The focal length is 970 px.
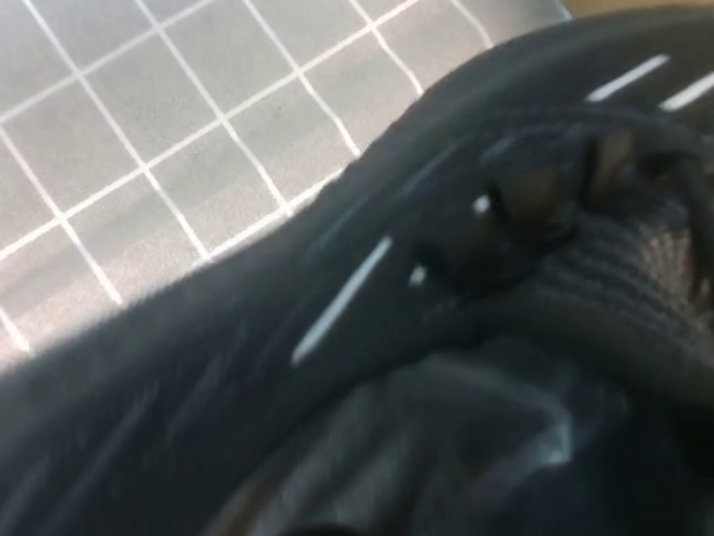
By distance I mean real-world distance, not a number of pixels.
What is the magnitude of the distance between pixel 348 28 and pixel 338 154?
58 millimetres

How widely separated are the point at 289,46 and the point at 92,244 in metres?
0.121

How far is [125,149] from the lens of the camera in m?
0.405

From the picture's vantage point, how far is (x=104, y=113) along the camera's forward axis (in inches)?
16.00

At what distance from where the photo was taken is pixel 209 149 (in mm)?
409

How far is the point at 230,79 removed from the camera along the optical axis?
0.416 m

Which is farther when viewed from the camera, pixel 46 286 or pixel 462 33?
pixel 462 33

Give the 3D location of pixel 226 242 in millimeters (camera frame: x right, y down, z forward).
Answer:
(-54, -10, 404)

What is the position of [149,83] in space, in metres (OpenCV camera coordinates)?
(-0.088, -0.079, 0.412)

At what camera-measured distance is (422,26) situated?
43.3 cm

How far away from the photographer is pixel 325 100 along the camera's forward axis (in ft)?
1.379

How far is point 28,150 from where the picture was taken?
0.399m

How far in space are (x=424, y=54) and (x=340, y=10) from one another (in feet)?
0.137

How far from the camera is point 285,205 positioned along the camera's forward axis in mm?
408

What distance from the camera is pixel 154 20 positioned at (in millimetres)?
417

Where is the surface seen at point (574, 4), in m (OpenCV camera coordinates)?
(0.097, -0.118, 0.436)

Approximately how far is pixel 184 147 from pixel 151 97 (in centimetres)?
2.6

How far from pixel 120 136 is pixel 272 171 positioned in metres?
0.065
